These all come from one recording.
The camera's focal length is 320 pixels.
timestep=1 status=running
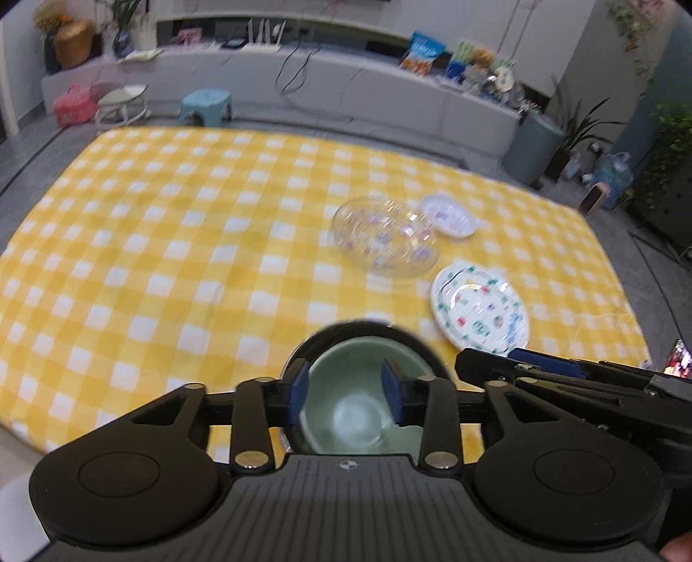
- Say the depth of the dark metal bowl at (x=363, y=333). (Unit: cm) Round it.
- 22 cm
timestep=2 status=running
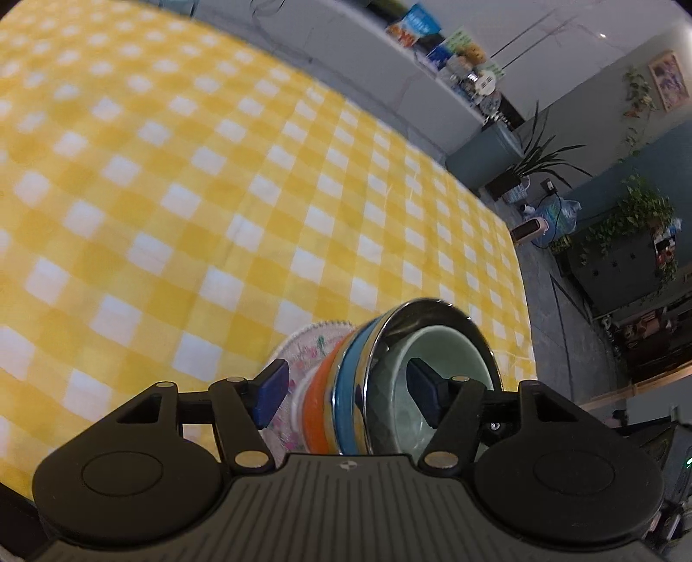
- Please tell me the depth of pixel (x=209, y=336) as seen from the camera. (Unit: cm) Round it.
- 21 cm
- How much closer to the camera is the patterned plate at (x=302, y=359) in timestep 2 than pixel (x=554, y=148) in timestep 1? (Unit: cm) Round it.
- 110 cm
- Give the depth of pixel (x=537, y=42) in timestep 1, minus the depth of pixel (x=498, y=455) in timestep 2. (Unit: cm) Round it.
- 115 cm
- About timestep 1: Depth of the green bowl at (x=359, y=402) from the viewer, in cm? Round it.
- 22 cm
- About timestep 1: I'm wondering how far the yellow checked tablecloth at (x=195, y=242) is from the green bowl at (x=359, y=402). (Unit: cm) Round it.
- 27 cm
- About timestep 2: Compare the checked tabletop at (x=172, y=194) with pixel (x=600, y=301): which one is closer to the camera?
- the checked tabletop at (x=172, y=194)
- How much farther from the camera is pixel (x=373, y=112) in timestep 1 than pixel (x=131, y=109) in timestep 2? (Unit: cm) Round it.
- 129 cm
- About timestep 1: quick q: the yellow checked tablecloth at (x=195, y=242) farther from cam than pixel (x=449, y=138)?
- no
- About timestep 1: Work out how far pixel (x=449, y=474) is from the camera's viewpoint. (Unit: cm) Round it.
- 5 cm
